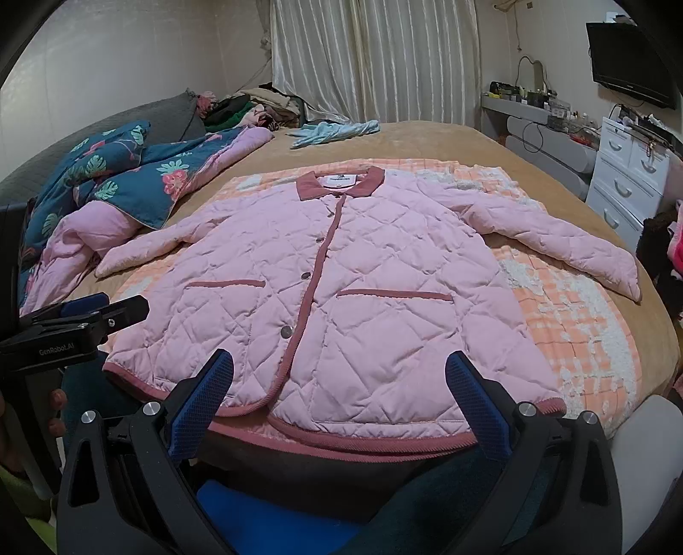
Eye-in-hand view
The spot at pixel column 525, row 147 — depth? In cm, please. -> 149.8 centimeters.
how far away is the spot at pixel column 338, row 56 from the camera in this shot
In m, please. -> 2.002 meters.
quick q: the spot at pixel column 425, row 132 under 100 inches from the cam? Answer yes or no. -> Yes.
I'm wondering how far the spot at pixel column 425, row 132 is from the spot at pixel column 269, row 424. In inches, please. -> 58.7 inches.
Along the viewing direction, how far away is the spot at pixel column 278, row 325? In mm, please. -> 286 millimeters.
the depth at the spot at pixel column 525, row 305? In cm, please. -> 29.4 centimeters.
